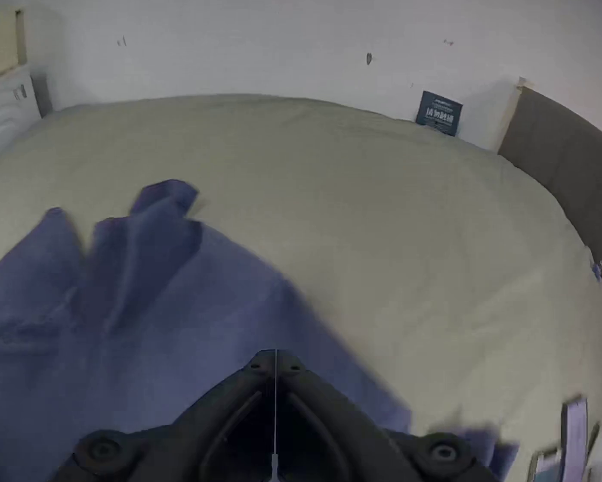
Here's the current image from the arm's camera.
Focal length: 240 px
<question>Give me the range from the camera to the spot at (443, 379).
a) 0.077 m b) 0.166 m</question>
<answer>b</answer>
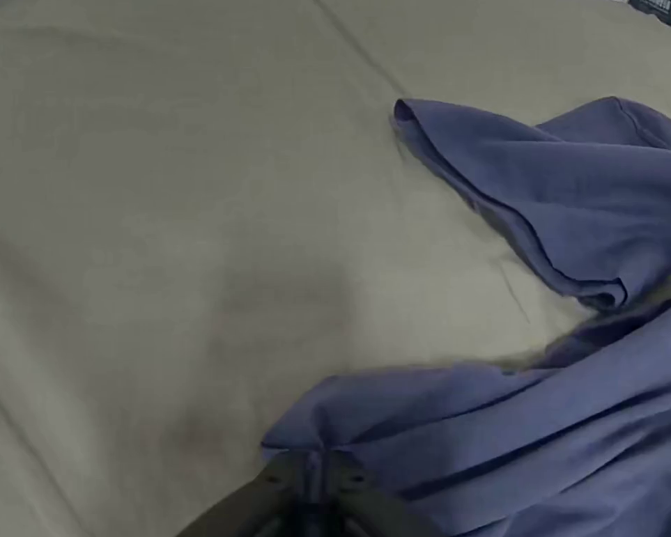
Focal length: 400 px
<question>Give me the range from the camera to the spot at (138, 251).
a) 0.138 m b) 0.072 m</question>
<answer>a</answer>
